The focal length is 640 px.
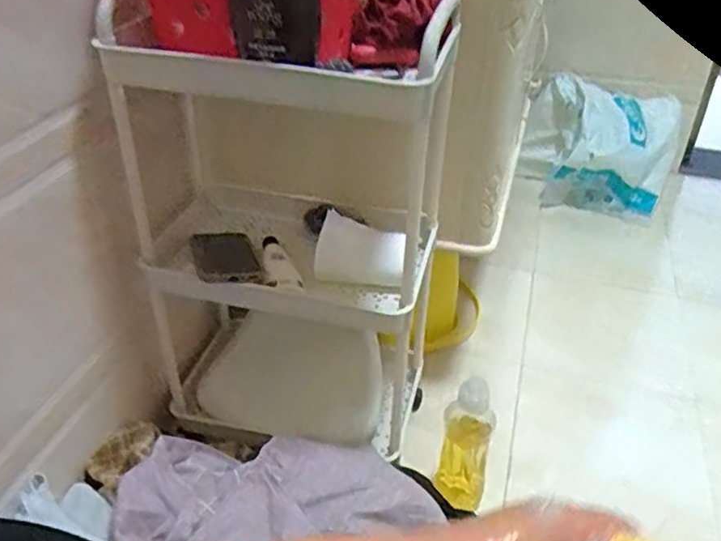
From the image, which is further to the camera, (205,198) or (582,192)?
(582,192)

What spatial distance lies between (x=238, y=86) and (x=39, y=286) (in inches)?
12.70

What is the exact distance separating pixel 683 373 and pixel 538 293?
0.31 metres

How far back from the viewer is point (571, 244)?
4.948ft

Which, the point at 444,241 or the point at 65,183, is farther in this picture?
the point at 444,241

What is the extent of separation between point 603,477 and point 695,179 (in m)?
1.15

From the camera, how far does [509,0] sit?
29.74 inches

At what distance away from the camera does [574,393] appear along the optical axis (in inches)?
44.42

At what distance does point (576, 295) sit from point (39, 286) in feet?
3.30

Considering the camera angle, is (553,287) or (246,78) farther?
(553,287)

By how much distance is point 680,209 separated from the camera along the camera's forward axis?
166.7cm

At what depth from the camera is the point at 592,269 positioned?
1.41m

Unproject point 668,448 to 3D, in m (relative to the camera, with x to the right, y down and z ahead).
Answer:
(0.500, 0.288, 1.039)

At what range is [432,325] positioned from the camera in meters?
1.22

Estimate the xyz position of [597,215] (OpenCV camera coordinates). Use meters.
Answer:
(0.599, -0.140, 1.619)

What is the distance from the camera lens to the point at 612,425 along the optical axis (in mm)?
1075

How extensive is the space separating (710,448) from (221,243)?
84.4cm

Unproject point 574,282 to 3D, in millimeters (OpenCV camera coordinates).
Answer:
(455, 25, 1360)

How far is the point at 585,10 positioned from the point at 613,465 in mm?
1200

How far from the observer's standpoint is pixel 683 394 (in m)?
1.13

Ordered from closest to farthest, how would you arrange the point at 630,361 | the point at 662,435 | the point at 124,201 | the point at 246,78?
the point at 246,78, the point at 124,201, the point at 662,435, the point at 630,361

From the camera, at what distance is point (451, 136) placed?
85.2 cm

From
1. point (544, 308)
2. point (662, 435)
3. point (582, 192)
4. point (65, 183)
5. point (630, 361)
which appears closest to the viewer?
point (65, 183)
